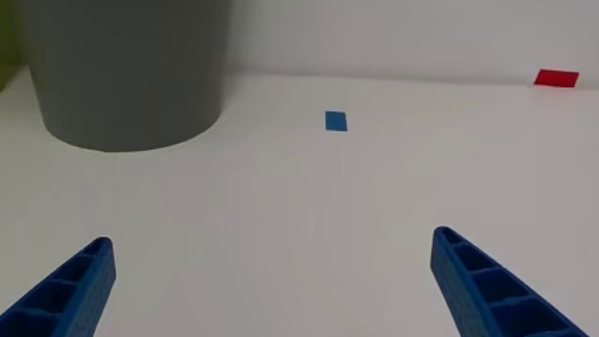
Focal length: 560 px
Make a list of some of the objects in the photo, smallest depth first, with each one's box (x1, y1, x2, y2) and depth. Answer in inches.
- blue square: [326, 111, 347, 131], 19.8 in
- red square: [534, 69, 579, 87], 23.5 in

